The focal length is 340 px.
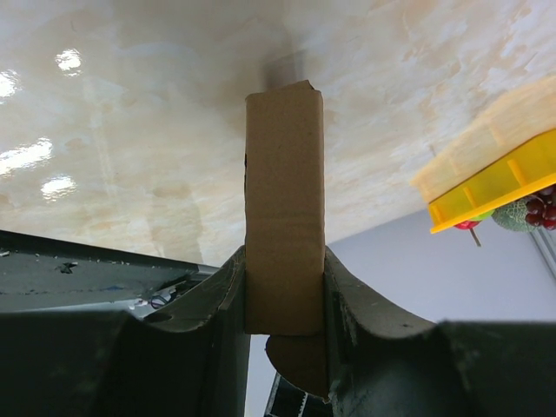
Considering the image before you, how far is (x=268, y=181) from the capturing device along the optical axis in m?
0.116

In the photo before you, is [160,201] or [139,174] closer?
[139,174]

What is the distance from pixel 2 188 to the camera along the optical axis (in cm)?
13.9

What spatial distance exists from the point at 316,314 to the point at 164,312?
5.6 cm

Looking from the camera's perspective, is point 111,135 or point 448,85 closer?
point 111,135

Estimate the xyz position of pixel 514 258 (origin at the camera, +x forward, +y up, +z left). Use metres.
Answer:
(0.820, -0.121, -0.567)

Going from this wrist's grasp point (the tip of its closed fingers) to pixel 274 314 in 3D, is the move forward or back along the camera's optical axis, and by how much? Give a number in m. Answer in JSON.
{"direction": "back", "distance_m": 0.031}

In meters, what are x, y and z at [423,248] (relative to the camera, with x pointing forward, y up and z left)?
(0.851, -0.100, -0.355)

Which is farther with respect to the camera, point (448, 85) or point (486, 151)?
point (486, 151)

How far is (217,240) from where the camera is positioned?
0.368 metres

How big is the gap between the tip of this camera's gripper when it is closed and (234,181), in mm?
86

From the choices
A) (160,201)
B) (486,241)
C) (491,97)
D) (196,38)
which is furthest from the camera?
(486,241)

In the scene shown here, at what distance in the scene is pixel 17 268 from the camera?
0.741 feet

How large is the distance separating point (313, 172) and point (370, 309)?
5.2 cm

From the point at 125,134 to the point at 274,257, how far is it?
3.01 inches

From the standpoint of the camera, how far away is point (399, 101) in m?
0.189

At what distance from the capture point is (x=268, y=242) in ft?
0.384

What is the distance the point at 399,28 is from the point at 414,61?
31mm

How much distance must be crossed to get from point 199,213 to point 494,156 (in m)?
0.417

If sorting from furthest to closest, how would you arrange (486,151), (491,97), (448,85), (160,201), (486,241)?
(486,241) > (486,151) > (491,97) > (160,201) > (448,85)

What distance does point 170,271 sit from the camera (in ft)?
1.413

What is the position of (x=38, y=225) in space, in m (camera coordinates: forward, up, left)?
(0.183, -0.009, 0.133)

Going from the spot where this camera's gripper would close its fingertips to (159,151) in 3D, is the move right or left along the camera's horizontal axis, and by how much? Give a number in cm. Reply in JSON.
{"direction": "left", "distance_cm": 5.7}

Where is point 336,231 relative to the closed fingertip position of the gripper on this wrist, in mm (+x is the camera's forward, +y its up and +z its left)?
(498, -24, -102)

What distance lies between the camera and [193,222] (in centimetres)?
27.6

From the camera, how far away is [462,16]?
13.3 centimetres

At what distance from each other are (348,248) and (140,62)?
813 mm
